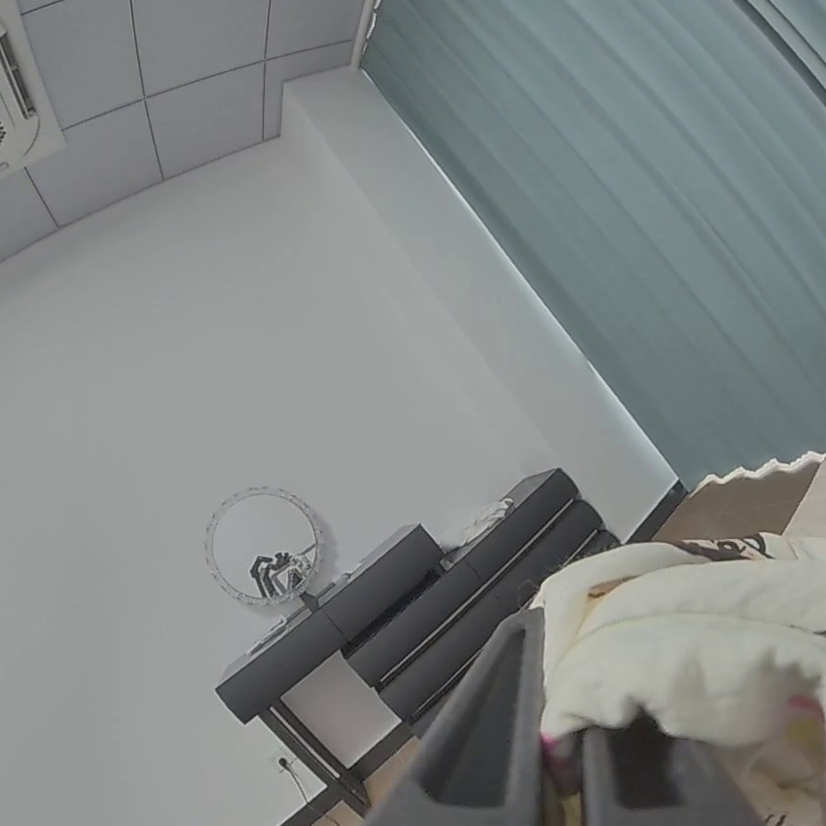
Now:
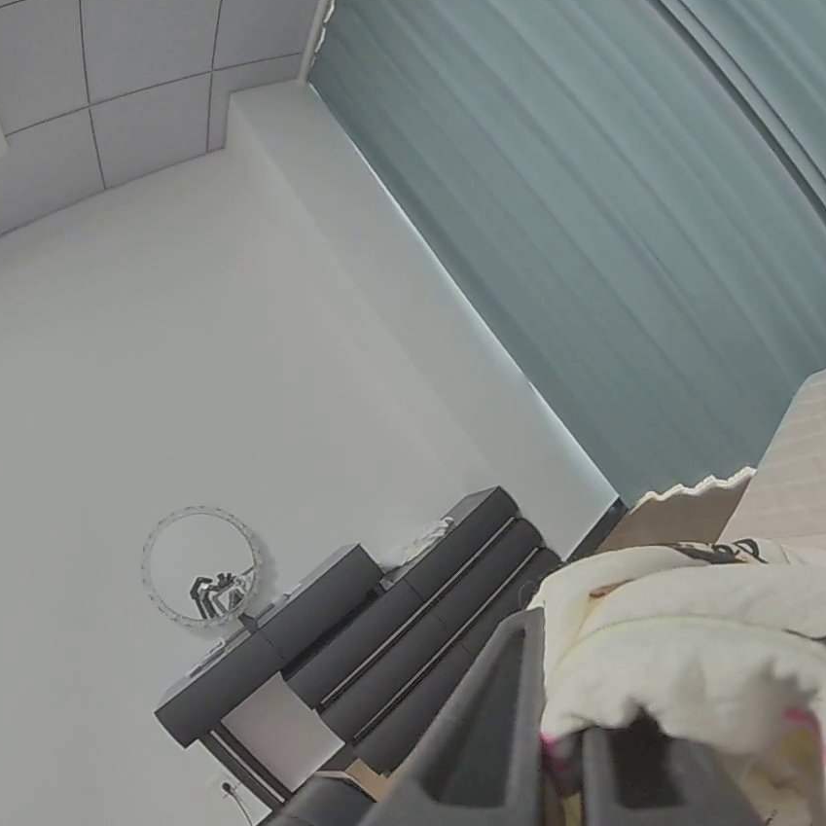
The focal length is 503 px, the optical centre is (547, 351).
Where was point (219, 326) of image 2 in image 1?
[280, 311]
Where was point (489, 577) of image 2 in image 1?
[548, 559]
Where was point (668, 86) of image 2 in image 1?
[731, 59]
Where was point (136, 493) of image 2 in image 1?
[200, 475]
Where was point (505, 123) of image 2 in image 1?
[563, 102]
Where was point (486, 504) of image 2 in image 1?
[546, 486]
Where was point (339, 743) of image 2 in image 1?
[396, 721]
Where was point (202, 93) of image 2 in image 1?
[257, 83]
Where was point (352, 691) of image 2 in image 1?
[411, 669]
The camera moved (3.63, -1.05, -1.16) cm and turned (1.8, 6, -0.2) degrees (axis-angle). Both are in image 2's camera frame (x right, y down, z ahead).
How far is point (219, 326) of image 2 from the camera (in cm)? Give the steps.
Match in image 1: (280, 311)
Lens distortion: too large to triangulate
Depth ≈ 213.9 cm
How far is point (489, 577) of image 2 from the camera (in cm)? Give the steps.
Match in image 1: (548, 559)
Lens distortion: too large to triangulate
Depth ≈ 203.0 cm
